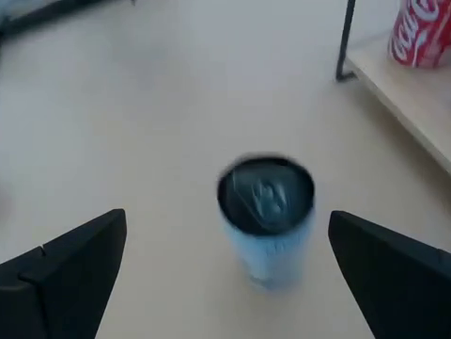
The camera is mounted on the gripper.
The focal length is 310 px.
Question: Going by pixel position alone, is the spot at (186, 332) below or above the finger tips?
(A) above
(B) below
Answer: B

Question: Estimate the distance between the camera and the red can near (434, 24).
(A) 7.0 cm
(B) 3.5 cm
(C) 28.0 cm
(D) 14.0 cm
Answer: C

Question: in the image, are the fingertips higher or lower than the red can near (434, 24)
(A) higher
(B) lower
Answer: B

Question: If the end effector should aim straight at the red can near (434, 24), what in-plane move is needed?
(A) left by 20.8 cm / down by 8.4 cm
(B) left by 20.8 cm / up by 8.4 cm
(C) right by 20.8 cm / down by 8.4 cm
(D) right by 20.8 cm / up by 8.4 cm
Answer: D

